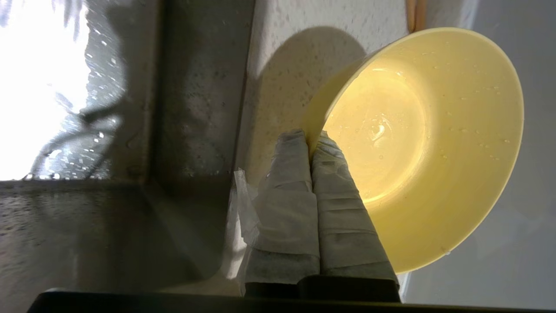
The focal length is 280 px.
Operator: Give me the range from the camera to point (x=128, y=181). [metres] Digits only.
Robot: 0.358
